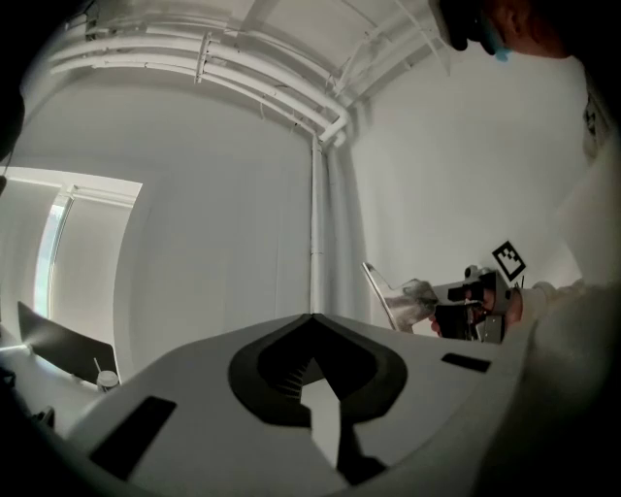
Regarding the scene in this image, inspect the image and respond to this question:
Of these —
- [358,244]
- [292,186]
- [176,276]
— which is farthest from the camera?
[358,244]

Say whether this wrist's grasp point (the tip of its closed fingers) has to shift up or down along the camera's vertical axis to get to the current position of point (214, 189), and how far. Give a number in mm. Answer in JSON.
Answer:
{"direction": "up", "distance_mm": 381}

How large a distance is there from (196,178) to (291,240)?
0.685 meters

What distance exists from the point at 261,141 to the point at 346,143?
3.821 ft

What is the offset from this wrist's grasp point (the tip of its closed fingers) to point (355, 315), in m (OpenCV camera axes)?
(0.315, 0.448, 0.882)

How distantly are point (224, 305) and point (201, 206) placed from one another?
527 mm

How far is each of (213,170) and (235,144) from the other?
288 millimetres

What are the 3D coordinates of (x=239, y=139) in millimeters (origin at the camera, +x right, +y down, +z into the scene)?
(-522, -785, 853)

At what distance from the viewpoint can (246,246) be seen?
769mm

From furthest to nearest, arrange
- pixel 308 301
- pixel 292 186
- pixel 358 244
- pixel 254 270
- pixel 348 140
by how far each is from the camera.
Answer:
pixel 348 140 → pixel 358 244 → pixel 292 186 → pixel 308 301 → pixel 254 270

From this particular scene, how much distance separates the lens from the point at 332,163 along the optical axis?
1.361 metres

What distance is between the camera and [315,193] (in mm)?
1094

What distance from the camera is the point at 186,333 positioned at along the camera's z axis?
488 millimetres

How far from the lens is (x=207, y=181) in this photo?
0.687 metres

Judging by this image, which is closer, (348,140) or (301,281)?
(301,281)

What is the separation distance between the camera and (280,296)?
0.822 m

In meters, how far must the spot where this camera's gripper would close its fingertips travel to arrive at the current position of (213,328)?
0.743

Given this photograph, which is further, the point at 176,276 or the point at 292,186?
the point at 292,186

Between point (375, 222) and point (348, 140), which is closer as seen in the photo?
point (375, 222)

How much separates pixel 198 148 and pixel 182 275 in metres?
0.765

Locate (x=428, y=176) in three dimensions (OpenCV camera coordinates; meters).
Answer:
(0.928, -0.569, 0.914)

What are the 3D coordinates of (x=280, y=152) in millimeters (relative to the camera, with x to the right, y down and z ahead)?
(-248, -771, 1055)

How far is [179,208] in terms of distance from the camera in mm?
579

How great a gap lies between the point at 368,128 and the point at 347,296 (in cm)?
186.7

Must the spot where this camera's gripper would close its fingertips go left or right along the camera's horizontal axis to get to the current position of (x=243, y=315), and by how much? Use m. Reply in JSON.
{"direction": "left", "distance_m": 0.360}

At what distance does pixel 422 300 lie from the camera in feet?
0.567

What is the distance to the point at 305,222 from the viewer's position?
1.047 meters
